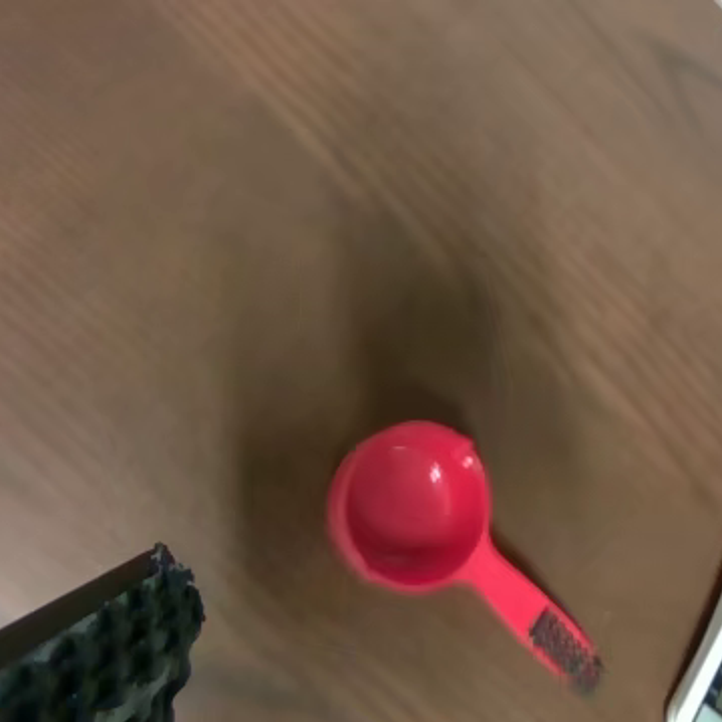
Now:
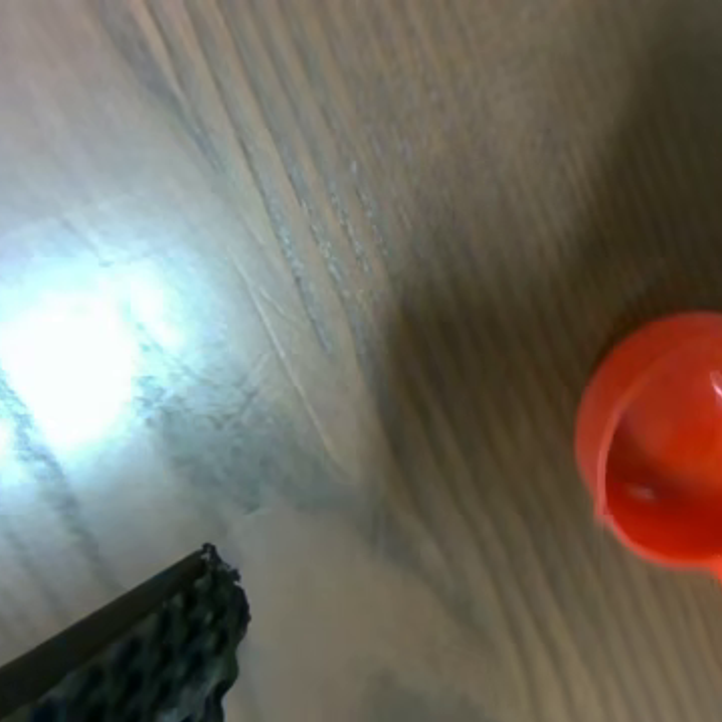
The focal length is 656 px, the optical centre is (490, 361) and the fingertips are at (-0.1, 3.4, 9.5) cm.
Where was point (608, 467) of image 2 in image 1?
[357, 538]
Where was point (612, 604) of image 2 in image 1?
[426, 649]
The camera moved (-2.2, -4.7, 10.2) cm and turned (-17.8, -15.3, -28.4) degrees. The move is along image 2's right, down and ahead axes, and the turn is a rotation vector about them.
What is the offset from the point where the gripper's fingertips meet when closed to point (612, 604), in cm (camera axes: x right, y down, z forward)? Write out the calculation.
Same point in image 1: (426, 649)
Lens distortion: small
Without the rotation = (426, 649) rotated by (17.8, 15.3, 28.4) degrees = (523, 416)
Disparity in y = 416 - 604 = -188 px
Pixels from centre = 416 - 361 = 55 px
Depth = (focal length * move down - pixels from centre * move ahead) / disparity = (656 * (-4.7) - 55 * 10.2) / (-188) = (-3083.2 - 561) / (-188) = -3644.2 / (-188) = 19.4 cm
Right of the camera = (x - centre x) * depth / focal length = (612 - 490) * 19.4 / 656 = 3.6 cm
Down from the camera = (y - centre y) * depth / focal length = (604 - 361) * 19.4 / 656 = 7.2 cm
Offset = (right, down, depth) - fingertips = (3.6, 7.2, 19.4) - (-0.1, 3.4, 9.5) = (3.7, 3.8, 9.9) cm
If I closed now, would that point be between the fingertips? no
